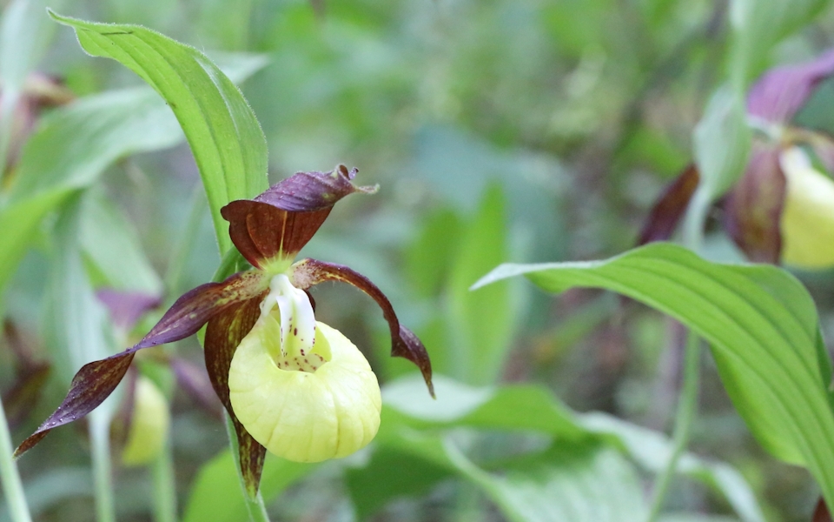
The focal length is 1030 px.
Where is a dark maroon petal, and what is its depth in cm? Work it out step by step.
Position in the image: (218, 376)
Endpoints: (227, 310), (251, 496)
Apparent size = √((251 - 227)² + (496 - 310)²) = 188 px
Actual size ≈ 3.9 cm
Depth = focal length · actual size / apparent size = 1030 · 3.9 / 188 = 21.4 cm
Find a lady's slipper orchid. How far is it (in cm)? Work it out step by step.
Position in the image: (269, 336)
Endpoints: (19, 454), (373, 190)
Apparent size = √((373 - 19)² + (454 - 190)²) = 442 px
Actual size ≈ 8.6 cm
Depth = focal length · actual size / apparent size = 1030 · 8.6 / 442 = 20.0 cm
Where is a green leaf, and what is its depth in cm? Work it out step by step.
Position in the image: (193, 109)
Endpoints: (50, 11), (262, 190)
Apparent size = √((262 - 50)² + (190 - 11)²) = 277 px
Actual size ≈ 5.3 cm
Depth = focal length · actual size / apparent size = 1030 · 5.3 / 277 = 19.7 cm
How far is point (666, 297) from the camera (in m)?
0.231
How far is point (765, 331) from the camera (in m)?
0.231
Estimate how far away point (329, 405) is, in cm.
19.1
